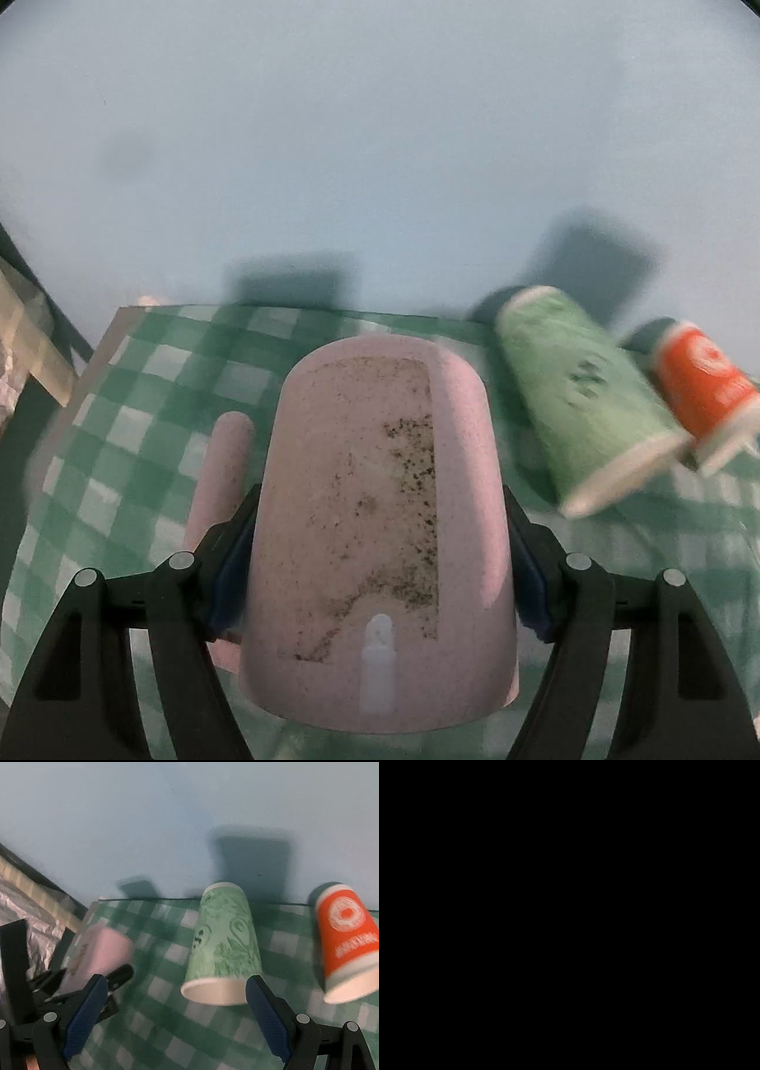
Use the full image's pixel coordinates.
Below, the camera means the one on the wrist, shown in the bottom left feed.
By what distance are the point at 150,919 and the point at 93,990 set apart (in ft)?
0.86

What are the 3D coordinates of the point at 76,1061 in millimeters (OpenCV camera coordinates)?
(-200, 257, 233)

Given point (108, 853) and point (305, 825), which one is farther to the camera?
point (108, 853)

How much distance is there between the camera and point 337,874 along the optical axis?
176 millimetres

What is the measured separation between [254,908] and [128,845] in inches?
8.16

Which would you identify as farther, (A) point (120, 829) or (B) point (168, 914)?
(B) point (168, 914)

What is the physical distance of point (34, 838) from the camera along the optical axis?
300 mm

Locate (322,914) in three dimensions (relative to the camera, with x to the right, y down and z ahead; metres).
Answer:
(0.138, -0.004, 0.169)

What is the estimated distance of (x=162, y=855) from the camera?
27.2 centimetres

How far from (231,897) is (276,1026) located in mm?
151

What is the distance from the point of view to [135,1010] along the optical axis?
0.25m

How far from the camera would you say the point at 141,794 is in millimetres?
194

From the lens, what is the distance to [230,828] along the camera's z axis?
0.640 feet

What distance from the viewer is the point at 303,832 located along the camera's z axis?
0.526ft

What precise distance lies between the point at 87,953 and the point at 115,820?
0.18 m

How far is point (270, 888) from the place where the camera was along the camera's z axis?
245mm

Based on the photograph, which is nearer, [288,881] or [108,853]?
[288,881]
